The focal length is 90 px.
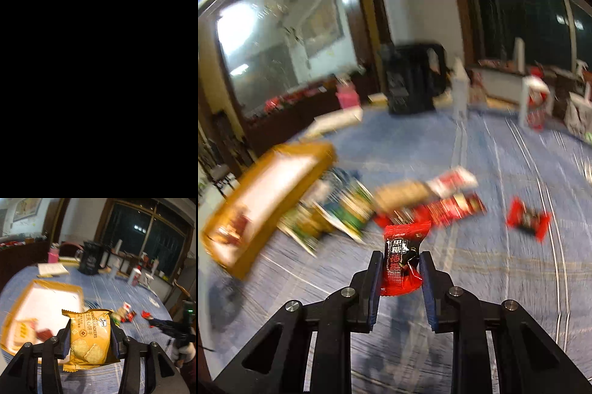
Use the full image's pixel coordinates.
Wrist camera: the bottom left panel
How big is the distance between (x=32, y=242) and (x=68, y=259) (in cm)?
85.0

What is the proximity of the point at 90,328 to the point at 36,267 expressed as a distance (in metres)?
0.72

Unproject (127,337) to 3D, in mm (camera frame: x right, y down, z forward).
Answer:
(29, 39, 78)

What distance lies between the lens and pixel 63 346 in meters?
0.07

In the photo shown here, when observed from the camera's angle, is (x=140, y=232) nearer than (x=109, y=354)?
No

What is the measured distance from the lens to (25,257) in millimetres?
980

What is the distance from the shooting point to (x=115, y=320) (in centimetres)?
33.2

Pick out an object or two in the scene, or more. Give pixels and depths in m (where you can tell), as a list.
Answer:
- black jug (91, 260): 0.584 m
- dark red snack (44, 333): 0.195 m
- yellow-rimmed tray (41, 285): 0.354 m
- dark wooden cabinet (12, 258)
- pink box (53, 256): 0.622 m

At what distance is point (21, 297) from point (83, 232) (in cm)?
183.0

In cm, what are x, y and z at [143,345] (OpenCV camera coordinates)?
(4.4, 4.7, 7.1)

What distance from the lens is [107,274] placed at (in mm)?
757

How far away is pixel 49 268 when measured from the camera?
0.53 m

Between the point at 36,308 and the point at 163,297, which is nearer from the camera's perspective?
the point at 36,308

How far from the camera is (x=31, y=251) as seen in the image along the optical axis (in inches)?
41.80

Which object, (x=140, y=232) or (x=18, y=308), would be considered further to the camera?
(x=140, y=232)

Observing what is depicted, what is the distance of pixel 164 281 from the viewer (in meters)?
1.53

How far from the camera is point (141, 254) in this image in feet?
4.99

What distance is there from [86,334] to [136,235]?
6.361 ft
